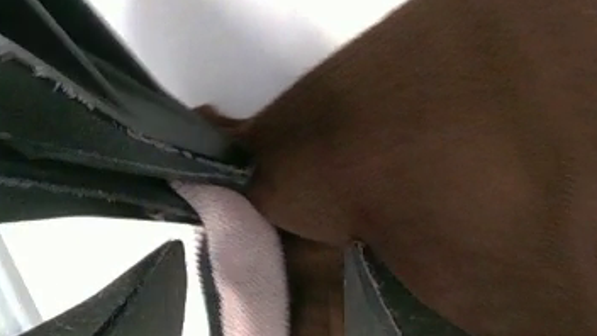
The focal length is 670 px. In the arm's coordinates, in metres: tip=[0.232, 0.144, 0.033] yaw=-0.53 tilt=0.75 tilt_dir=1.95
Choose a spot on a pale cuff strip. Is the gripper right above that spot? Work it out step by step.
Pale cuff strip: at (250, 316)
Going straight down, the gripper lands at: (305, 230)
Error right in the image ≈ -0.008 m
Error up in the image ≈ -0.022 m
Image right, in the arm's axes = (cos(yaw), sin(yaw)) = (cos(-0.53), sin(-0.53)) = (0.863, -0.506)
Image up, in the arm's axes = (-sin(yaw), cos(yaw)) = (0.506, 0.863)
Move = error right × image right + error up × image up = -0.008 × (0.863, -0.506) + (-0.022) × (0.506, 0.863) = (-0.018, -0.015) m
Target = tip + move = (0.232, 0.144) + (-0.018, -0.015) = (0.214, 0.129) m
Distance to move = √((-0.018)² + (-0.015)²) = 0.023 m
Lined up (within 0.02 m)? 0.023 ≥ 0.02, so no
